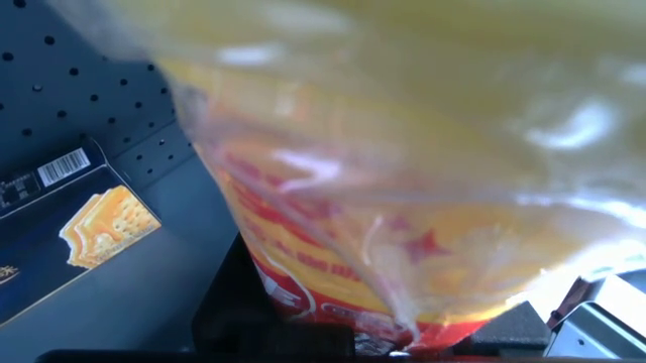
What distance is there between the spot at (58, 236) and the spot at (587, 328)?
A: 164.7 cm B: 58.7 cm C: 35.0 cm D: 98.3 cm
B

The spot at (18, 287) is how far from the camera?
A: 58.7 cm B: 40.6 cm C: 85.0 cm D: 28.0 cm
D

From where this photo was taken, how far away is the spot at (52, 75)?
A: 51.6 cm B: 238.3 cm C: 110.8 cm D: 24.0 cm
D

How far away from the viewer does the spot at (58, 236) sit?
A: 55.1 cm B: 227.5 cm C: 27.1 cm D: 111.9 cm
C

Between the spot at (99, 221) and the spot at (587, 328), which is nearer the lens?
A: the spot at (99, 221) B: the spot at (587, 328)
A

Estimate how far from the lens the spot at (101, 314) is.
A: 10.9 cm B: 15.3 cm C: 21.5 cm D: 30.3 cm
D

